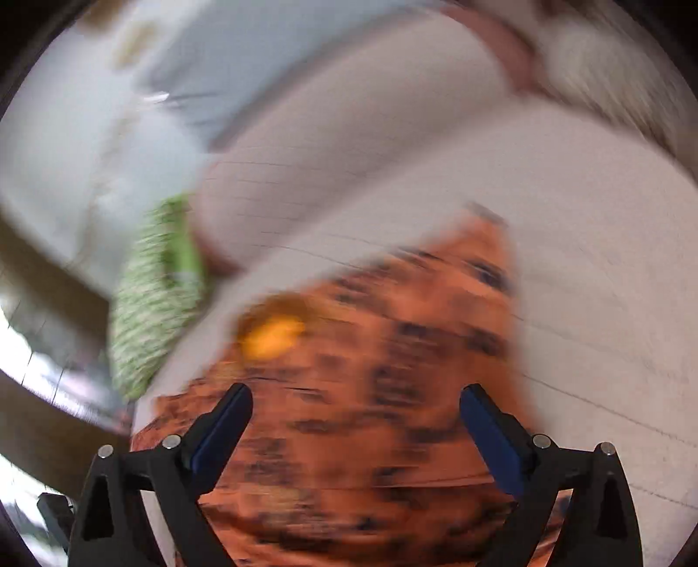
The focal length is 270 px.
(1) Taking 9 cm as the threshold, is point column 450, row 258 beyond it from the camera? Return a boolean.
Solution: true
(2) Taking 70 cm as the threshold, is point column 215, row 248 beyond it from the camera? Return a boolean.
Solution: false
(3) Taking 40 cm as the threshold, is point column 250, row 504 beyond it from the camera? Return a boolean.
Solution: false
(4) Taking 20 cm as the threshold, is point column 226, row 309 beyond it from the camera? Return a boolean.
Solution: true
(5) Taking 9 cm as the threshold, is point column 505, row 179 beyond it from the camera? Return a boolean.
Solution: true
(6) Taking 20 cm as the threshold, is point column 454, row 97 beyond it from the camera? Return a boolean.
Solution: true
